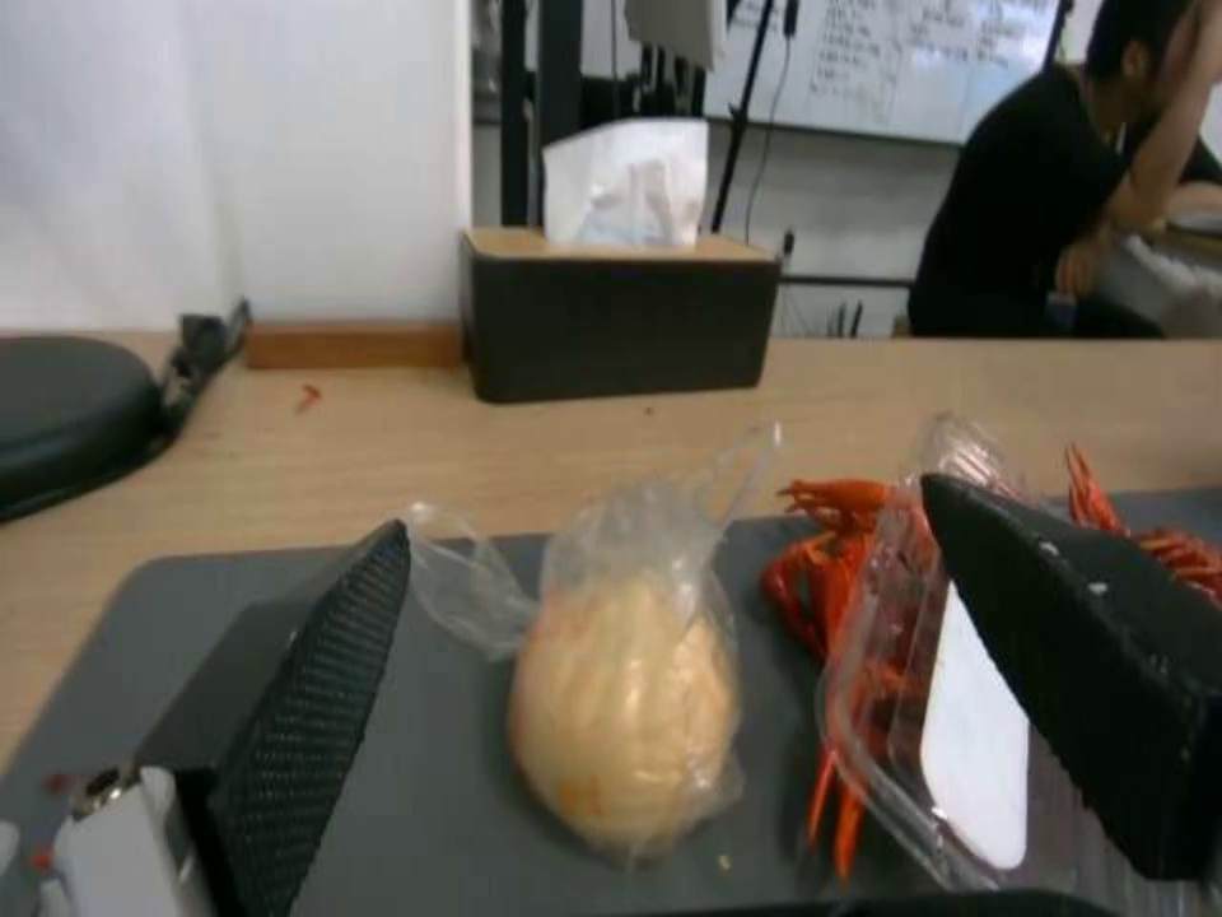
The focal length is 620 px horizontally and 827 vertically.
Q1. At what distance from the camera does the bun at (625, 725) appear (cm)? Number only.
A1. 18.3

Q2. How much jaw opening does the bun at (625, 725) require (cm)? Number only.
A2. 7.4

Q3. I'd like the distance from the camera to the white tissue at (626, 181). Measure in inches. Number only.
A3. 18.2

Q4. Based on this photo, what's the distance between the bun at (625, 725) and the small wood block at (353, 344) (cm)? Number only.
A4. 36.0

